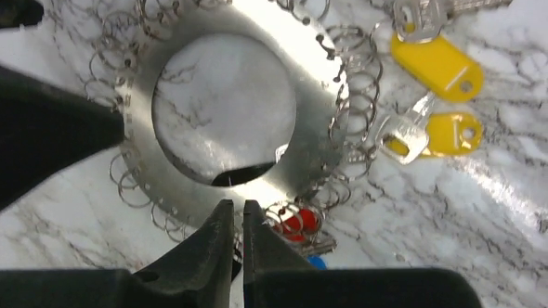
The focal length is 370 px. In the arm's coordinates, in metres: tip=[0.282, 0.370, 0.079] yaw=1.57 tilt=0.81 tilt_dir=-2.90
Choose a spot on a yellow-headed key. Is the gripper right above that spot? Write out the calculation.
Yellow-headed key: at (437, 63)
Where the gripper would land: (266, 186)
Offset right in the image ≈ 0.085 m
Offset up in the image ≈ 0.062 m
Image right, in the arm's axes = (cos(yaw), sin(yaw)) = (cos(1.57), sin(1.57)) = (0.001, 1.000)
Image up, in the arm's axes = (-sin(yaw), cos(yaw)) = (-1.000, 0.001)
Move = offset right × image right + offset up × image up = 0.085 × (0.001, 1.000) + 0.062 × (-1.000, 0.001) = (-0.062, 0.085) m
Goal = tip + move = (0.282, 0.370) + (-0.062, 0.085) = (0.220, 0.455) m
Length of the move = √((-0.062)² + 0.085²) = 0.105 m
Lined up (within 0.02 m)? 0.105 ≥ 0.02, so no
